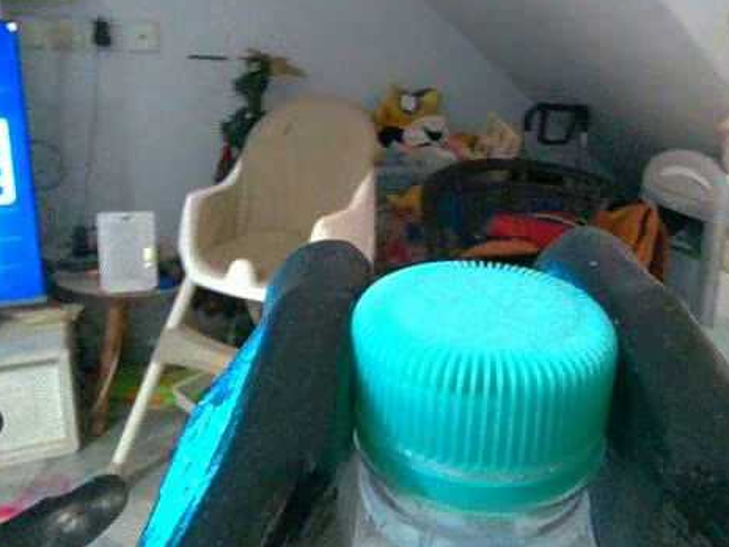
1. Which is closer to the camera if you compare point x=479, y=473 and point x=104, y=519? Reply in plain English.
Out of point x=479, y=473 and point x=104, y=519, closest to the camera is point x=479, y=473.
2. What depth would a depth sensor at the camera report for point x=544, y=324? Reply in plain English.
Seen from the camera, point x=544, y=324 lies at a depth of 2.8 in.
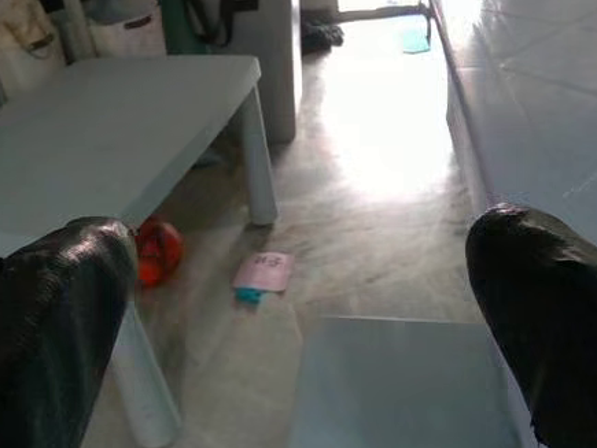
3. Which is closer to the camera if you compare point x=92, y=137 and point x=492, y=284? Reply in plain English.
Out of point x=92, y=137 and point x=492, y=284, closest to the camera is point x=492, y=284.
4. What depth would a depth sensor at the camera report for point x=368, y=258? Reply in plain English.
Seen from the camera, point x=368, y=258 lies at a depth of 50.7 in.
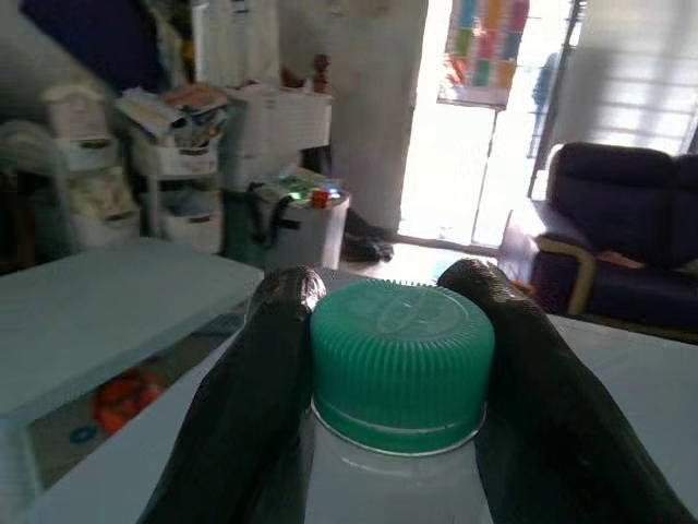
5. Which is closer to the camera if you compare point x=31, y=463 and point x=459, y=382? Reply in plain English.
Out of point x=31, y=463 and point x=459, y=382, closest to the camera is point x=459, y=382.
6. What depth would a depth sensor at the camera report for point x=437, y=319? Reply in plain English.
Seen from the camera, point x=437, y=319 lies at a depth of 2.8 in.
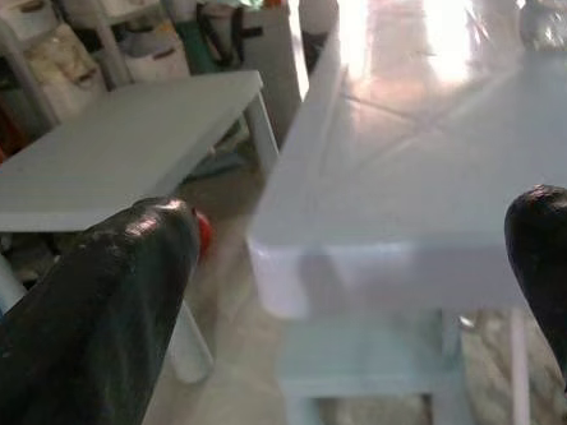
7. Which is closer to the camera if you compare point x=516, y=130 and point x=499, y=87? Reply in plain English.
Out of point x=516, y=130 and point x=499, y=87, closest to the camera is point x=516, y=130.
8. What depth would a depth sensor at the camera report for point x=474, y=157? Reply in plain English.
Seen from the camera, point x=474, y=157 lies at a depth of 10.3 in.
